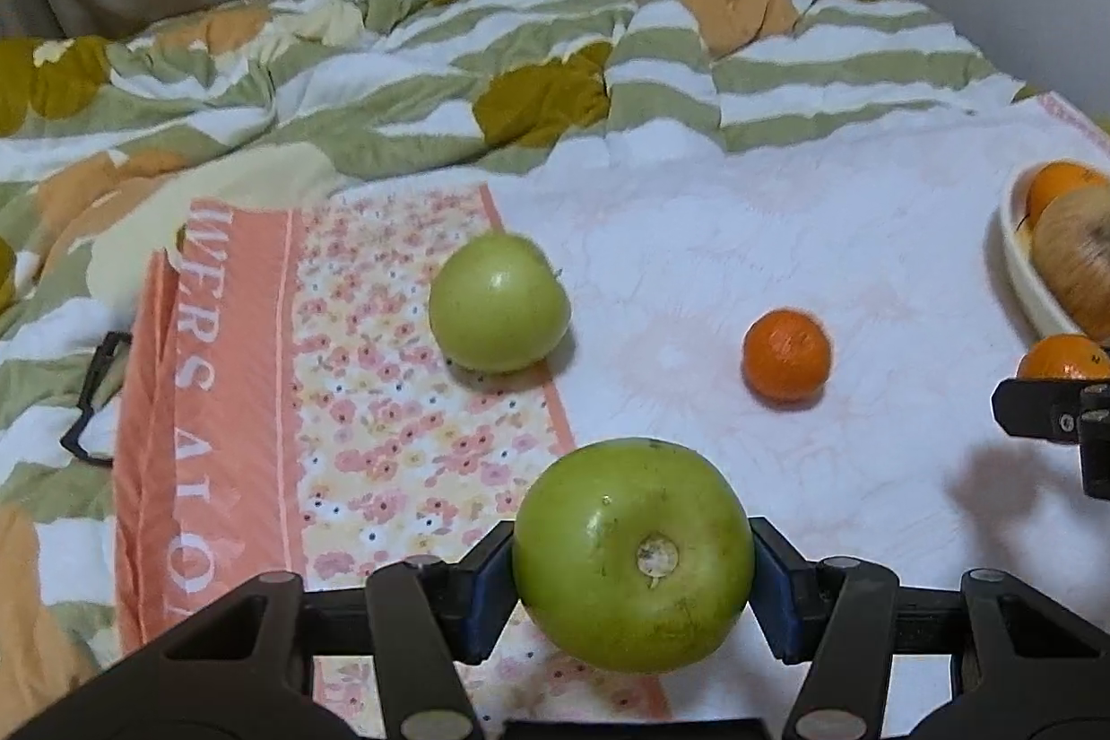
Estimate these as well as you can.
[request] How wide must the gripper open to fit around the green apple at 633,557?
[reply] about 4.7 centimeters
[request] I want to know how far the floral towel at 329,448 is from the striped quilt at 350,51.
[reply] about 68.7 centimeters
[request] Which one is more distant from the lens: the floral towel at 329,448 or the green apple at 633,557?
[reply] the floral towel
